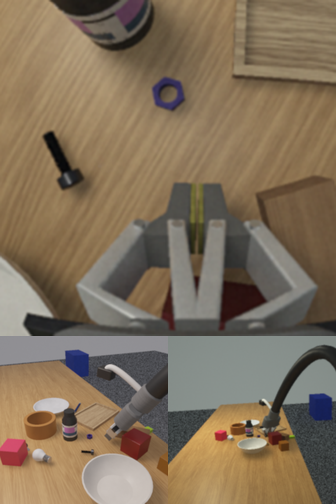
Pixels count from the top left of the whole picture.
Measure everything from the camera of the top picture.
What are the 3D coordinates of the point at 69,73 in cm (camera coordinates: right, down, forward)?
(-6.0, -5.4, 18.9)

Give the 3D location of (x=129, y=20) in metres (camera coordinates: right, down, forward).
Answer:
(-0.020, -0.071, 0.150)

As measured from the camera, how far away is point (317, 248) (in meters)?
0.148

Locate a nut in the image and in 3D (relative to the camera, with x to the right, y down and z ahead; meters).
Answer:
[166,85], at (-0.001, -0.045, 0.177)

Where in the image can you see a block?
(314, 242)

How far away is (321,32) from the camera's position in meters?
0.166

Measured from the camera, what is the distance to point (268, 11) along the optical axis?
169 millimetres

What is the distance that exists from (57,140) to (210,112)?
0.088 m

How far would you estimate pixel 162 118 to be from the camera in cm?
18.3

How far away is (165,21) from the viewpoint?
0.591 feet

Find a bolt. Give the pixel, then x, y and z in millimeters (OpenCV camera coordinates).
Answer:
(62, 165), at (-58, 0, 181)

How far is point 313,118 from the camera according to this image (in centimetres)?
17.3

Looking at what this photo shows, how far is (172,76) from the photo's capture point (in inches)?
7.14

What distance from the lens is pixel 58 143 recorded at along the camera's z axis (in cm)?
18.5
